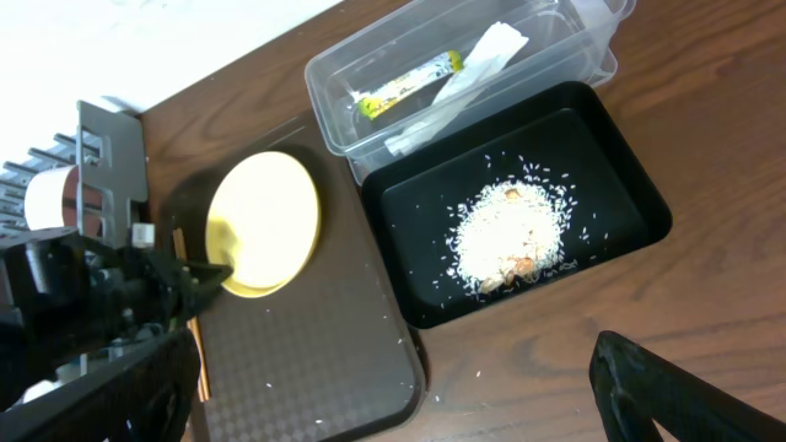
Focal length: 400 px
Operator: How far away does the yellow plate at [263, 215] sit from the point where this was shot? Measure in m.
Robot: about 0.540 metres
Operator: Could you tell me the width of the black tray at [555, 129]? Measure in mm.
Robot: about 188 millimetres
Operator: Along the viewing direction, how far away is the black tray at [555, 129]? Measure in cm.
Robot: about 44.5 centimetres
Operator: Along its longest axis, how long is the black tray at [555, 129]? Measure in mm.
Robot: about 280 millimetres
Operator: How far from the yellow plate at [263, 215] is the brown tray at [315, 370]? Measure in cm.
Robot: about 21.4 centimetres
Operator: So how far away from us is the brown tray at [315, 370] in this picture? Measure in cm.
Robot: about 46.4 centimetres
